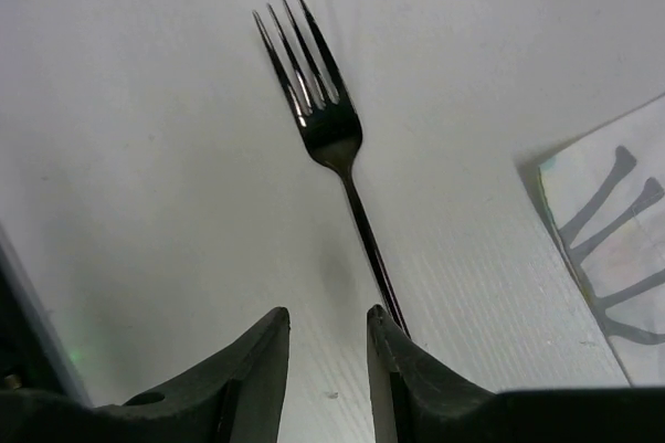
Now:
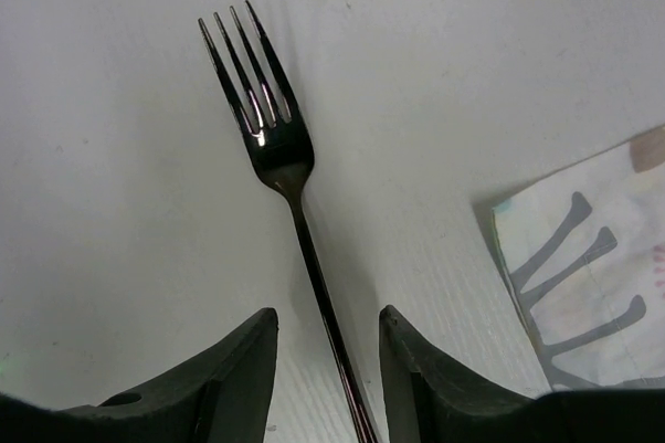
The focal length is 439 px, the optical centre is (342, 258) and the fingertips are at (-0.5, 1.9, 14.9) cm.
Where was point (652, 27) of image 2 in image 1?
out of view
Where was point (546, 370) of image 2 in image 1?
[600, 323]
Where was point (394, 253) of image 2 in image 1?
[443, 219]
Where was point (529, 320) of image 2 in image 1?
[580, 274]
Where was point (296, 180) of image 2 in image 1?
[346, 156]
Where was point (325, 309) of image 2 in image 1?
[379, 275]
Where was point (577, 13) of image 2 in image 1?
out of view
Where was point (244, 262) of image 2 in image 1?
[301, 237]
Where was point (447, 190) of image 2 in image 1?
[492, 154]
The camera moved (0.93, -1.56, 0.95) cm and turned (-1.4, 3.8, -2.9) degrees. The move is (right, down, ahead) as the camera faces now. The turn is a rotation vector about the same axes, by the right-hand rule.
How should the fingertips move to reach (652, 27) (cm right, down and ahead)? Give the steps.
Match in image 1: out of view, so can't triangulate
Depth ≈ 13.4 cm
Right of the camera ≈ 9.6 cm
Down from the camera ≈ -7.2 cm
Offset = (right, down, depth) − fingertips = (9.6, -7.2, 13.4) − (-0.5, 1.9, 14.9) = (10.1, -9.1, -1.5) cm
Would the fingertips close on that exact spot? no
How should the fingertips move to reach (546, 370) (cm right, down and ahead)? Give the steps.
Match in image 1: (600, 323)
Lens distortion: small
With the camera's turn undone = (600, 323) rotated by (1.4, -3.8, 2.9) degrees = (558, 322)
Disparity in y = 322 − 370 = -48 px
Pixels from centre = 322 − 258 = 64 px
Depth = (focal length × move down − pixels from centre × move ahead) / disparity = (439 × (-1.56) − 64 × 0.95) / (-48) = (-684.84 − 60.8) / (-48) = -745.64 / (-48) = 15.5 cm
Right of the camera = (x − centre x) × depth / focal length = (546 − 342) × 15.5 / 439 = 7.2 cm
Down from the camera = (y − centre y) × depth / focal length = (370 − 258) × 15.5 / 439 = 4.0 cm
Offset = (right, down, depth) − fingertips = (7.2, 4.0, 15.5) − (-0.5, 1.9, 14.9) = (7.7, 2.1, 0.6) cm
Would the fingertips close on that exact spot? no
